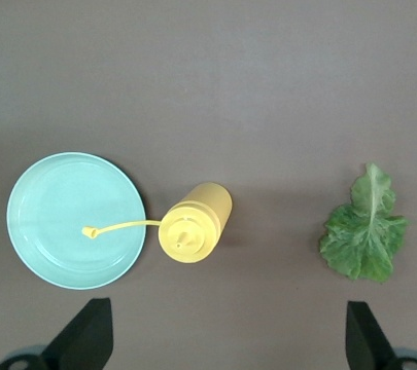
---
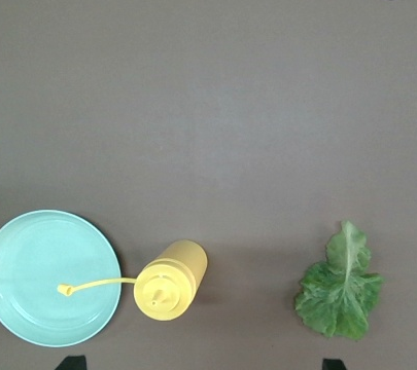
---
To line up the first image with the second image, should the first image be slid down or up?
Down
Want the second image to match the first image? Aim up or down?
Down
